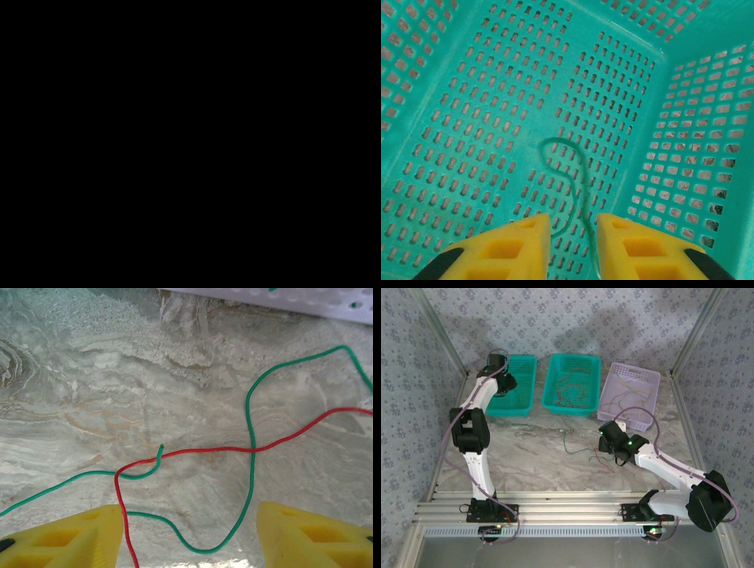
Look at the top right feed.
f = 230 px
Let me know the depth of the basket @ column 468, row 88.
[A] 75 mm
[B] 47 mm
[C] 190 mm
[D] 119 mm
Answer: C
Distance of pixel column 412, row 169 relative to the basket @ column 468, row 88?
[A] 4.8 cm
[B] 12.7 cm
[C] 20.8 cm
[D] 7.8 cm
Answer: D
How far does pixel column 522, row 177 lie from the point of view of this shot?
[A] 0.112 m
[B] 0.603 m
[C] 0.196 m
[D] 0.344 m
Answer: C
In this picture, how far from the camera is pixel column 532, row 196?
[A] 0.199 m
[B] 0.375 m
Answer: A
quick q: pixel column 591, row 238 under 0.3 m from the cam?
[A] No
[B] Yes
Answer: B
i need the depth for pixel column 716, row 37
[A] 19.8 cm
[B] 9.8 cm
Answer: A
